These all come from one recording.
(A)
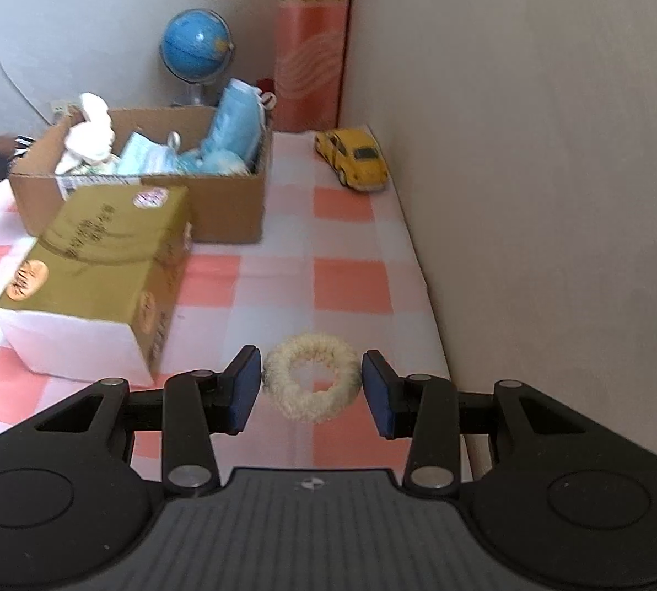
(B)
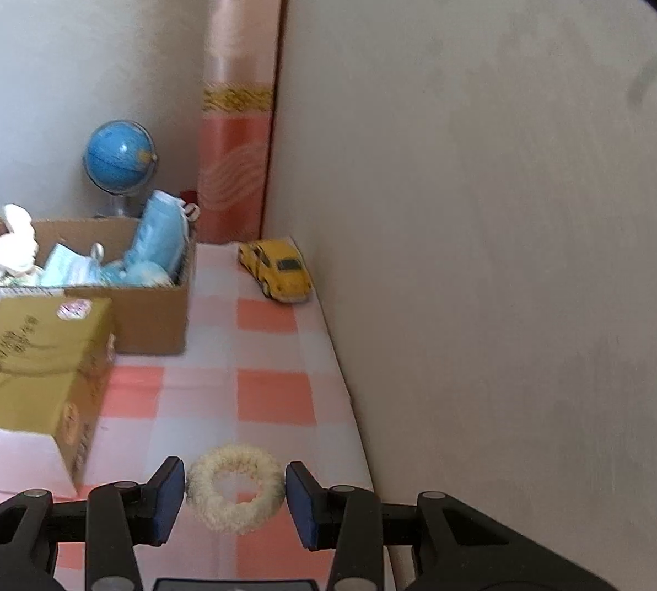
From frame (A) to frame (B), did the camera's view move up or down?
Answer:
up
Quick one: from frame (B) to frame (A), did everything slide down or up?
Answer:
up
